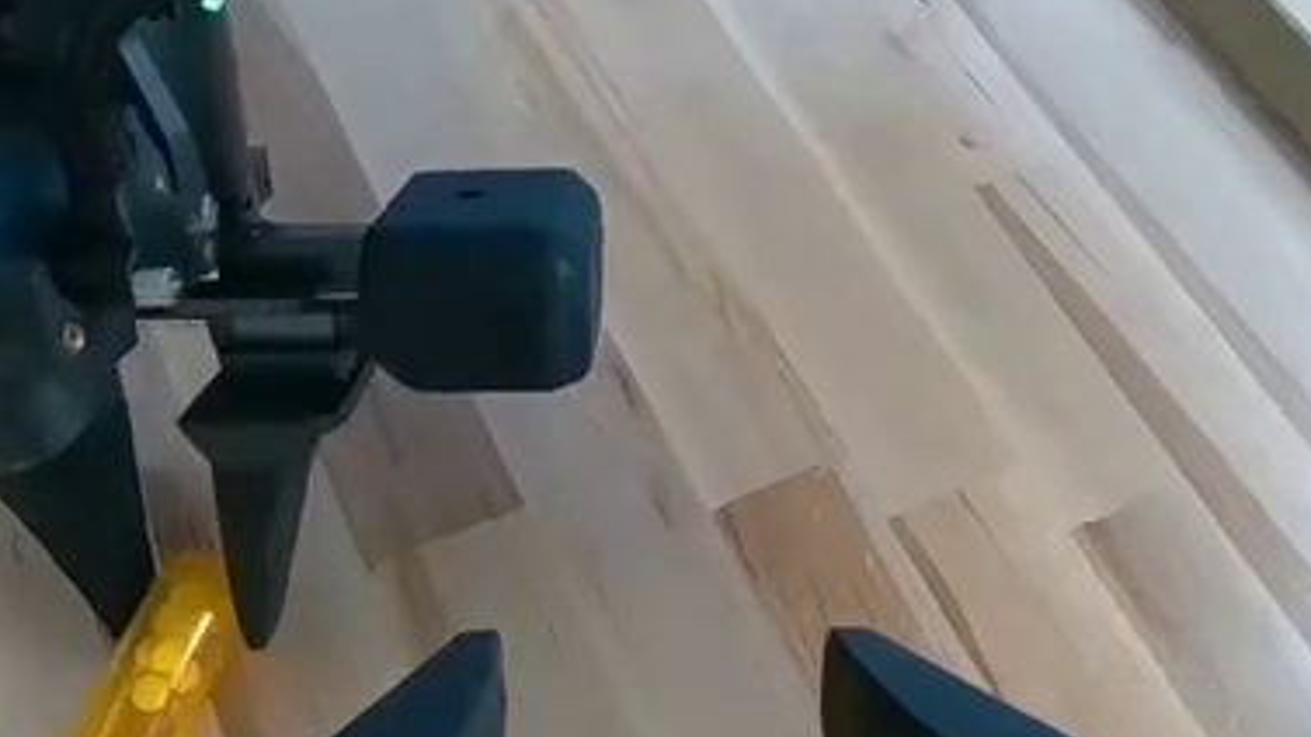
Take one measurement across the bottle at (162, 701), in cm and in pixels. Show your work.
True size ≈ 2.4 cm
Endpoints: (104, 672), (204, 722)
Apparent size = sqrt((204 - 104)^2 + (722 - 672)^2) = 112 px
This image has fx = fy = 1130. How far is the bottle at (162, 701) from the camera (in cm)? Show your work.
Distance = focal length * true size / apparent size = 1130 * 2.4 / 112 = 24.2 cm
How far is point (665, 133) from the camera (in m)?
0.352
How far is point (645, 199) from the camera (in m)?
0.339
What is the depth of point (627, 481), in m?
0.296
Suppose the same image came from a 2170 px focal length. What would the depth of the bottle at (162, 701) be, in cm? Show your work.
Distance = focal length * true size / apparent size = 2170 * 2.4 / 112 = 46.5 cm
